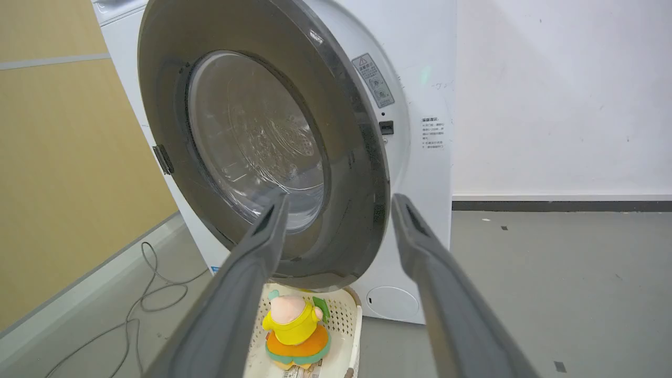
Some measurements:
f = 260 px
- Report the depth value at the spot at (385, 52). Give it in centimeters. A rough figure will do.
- Depth: 34 centimeters.
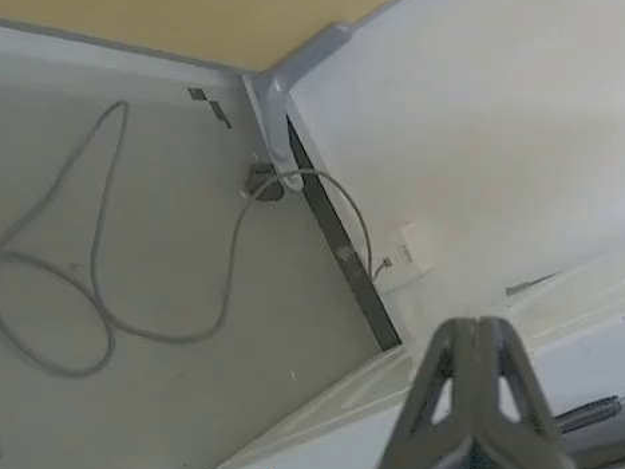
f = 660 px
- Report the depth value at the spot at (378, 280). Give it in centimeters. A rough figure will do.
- Depth: 121 centimeters.
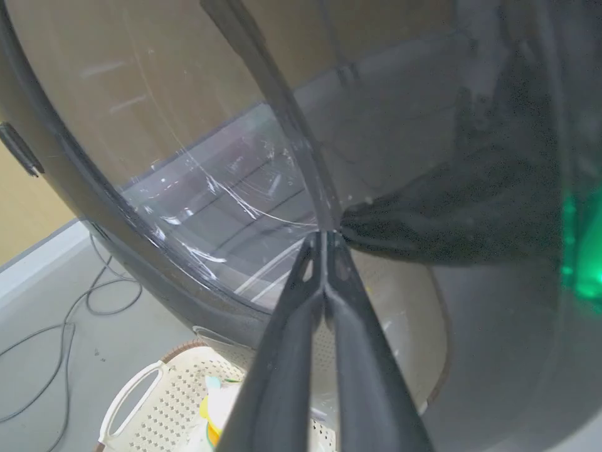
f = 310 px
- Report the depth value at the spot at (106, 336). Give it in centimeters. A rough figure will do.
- Depth: 73 centimeters.
